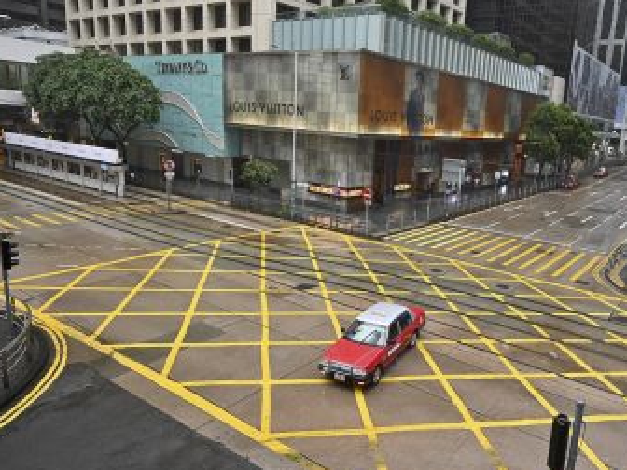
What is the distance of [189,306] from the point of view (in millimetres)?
21772

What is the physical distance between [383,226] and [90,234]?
1749 cm

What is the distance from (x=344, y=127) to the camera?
144 ft

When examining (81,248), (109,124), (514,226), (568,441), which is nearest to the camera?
(568,441)

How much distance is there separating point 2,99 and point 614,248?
6453cm

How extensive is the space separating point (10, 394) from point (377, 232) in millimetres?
25515

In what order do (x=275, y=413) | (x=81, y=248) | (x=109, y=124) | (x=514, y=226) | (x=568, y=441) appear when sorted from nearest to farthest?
(x=568, y=441) → (x=275, y=413) → (x=81, y=248) → (x=514, y=226) → (x=109, y=124)

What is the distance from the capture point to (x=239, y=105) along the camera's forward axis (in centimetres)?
5123

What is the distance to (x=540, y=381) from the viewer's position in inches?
608

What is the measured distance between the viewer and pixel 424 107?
164ft

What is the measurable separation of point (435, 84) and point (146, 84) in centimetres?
2471

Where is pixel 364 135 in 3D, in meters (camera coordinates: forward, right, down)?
(43.47, 4.02, -7.39)

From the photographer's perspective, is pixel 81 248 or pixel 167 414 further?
pixel 81 248

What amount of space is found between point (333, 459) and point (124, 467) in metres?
4.10

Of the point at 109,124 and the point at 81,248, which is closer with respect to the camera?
the point at 81,248

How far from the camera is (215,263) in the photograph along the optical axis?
28.3 m

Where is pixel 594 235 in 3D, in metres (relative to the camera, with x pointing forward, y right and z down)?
(38.18, 19.84, 0.00)

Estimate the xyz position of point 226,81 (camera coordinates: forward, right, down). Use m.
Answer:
(52.05, -6.97, -12.99)

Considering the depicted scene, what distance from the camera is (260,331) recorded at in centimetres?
1936

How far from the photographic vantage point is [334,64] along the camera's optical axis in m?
44.1

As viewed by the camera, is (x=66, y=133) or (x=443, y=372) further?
(x=66, y=133)

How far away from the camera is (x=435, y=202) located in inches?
1988

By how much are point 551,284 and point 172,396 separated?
61.4 ft
